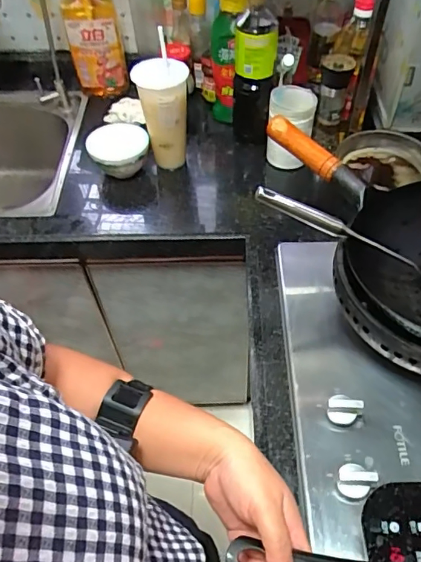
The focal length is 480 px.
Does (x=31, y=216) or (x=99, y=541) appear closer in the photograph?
(x=99, y=541)

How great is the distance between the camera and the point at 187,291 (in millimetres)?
980

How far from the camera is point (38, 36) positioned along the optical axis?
1112 mm

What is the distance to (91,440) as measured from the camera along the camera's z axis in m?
0.273

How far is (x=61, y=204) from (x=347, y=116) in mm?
562

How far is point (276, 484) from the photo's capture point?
0.368m

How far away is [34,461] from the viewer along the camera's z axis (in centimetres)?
23.6

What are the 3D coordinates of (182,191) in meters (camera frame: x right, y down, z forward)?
(-0.050, -0.164, 0.902)

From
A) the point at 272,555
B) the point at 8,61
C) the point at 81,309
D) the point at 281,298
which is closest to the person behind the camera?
the point at 272,555

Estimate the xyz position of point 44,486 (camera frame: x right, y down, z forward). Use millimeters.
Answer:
(-80, 100, 230)

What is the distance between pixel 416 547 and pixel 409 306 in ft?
1.031

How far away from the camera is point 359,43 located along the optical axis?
2.759ft

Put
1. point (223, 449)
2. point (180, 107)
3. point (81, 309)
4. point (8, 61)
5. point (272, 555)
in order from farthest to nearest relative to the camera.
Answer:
point (8, 61) → point (81, 309) → point (180, 107) → point (223, 449) → point (272, 555)

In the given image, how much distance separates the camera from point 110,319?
3.563ft

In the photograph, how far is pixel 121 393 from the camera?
41.6 centimetres

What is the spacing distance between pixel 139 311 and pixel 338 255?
1.780 feet

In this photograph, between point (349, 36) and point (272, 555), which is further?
point (349, 36)

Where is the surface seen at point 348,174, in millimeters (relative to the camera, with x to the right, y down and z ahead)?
(195, -147, 670)

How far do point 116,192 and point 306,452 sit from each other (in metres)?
0.587

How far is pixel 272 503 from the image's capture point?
354 mm

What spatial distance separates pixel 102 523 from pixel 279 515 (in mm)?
162

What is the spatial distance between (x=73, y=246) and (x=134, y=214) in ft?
0.392

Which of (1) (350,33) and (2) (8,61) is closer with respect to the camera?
(1) (350,33)
